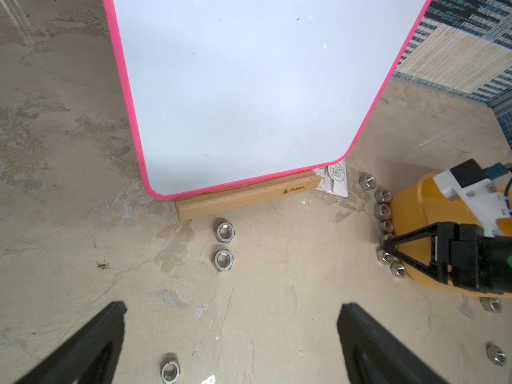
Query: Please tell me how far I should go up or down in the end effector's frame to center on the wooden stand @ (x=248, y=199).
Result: 1.7 inches down.
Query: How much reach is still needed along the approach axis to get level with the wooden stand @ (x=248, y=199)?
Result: 6.6 inches.
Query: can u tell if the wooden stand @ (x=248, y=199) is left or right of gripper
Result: Right.
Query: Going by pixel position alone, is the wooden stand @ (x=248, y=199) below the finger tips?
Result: No.
